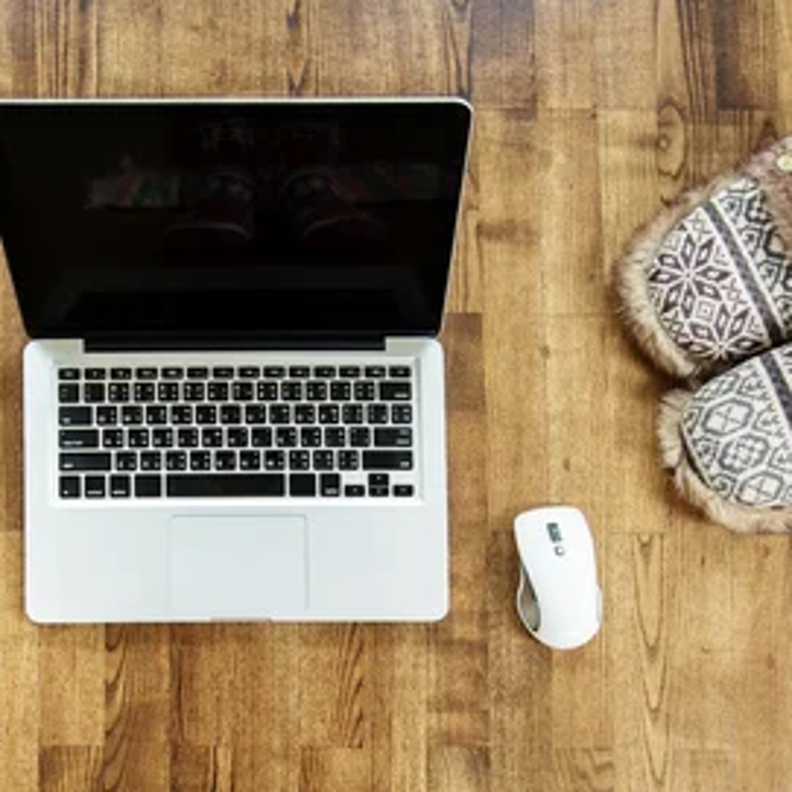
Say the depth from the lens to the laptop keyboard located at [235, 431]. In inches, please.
38.9 inches

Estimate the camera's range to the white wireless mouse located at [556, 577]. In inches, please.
39.2 inches

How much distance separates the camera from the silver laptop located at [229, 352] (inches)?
38.8 inches

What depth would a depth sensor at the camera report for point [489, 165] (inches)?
42.4 inches

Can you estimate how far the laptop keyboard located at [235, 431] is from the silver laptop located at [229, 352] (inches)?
2.3 inches

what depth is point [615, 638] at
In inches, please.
41.9 inches

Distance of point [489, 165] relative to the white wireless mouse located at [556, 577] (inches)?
13.3 inches

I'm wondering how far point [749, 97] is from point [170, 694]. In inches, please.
26.1 inches

